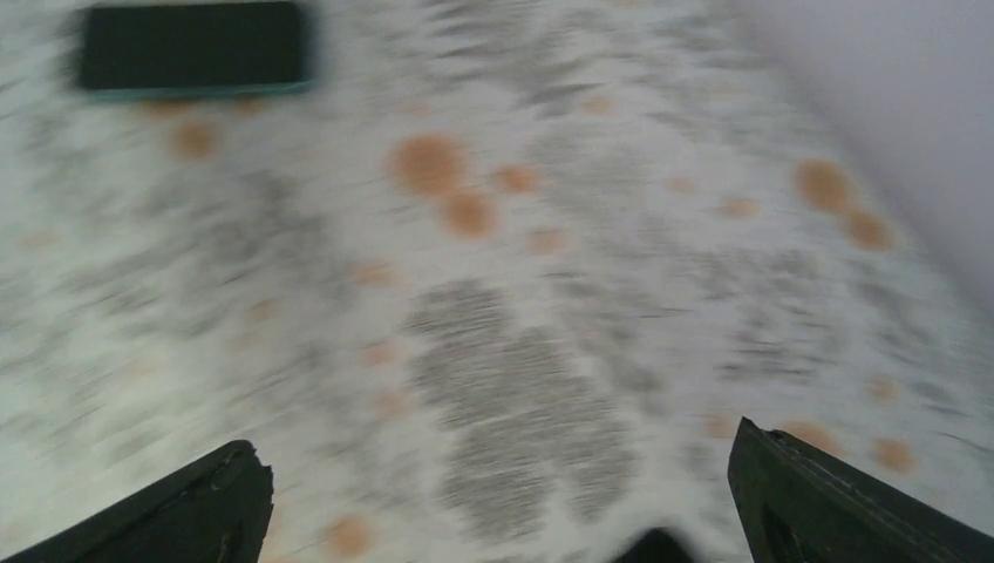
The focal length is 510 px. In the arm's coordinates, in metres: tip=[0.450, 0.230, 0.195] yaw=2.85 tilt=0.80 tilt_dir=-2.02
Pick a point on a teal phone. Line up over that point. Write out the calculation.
Teal phone: at (191, 49)
Spot straight below the gripper: (459, 467)
Error right in the picture ≈ -0.178 m
Error up in the picture ≈ 0.246 m
Picture right, in the arm's axes = (cos(yaw), sin(yaw)) = (cos(2.85), sin(2.85)) = (-0.958, 0.287)
Picture up, in the arm's axes = (-sin(yaw), cos(yaw)) = (-0.287, -0.958)
Move = error right × picture right + error up × picture up = -0.178 × (-0.958, 0.287) + 0.246 × (-0.287, -0.958) = (0.100, -0.287) m
New position = tip + move = (0.450, 0.230) + (0.100, -0.287) = (0.550, -0.057) m
Distance to move = √(0.100² + (-0.287)²) = 0.304 m
Lined up before the move (within 0.02 m)? 0.304 ≥ 0.02, so no
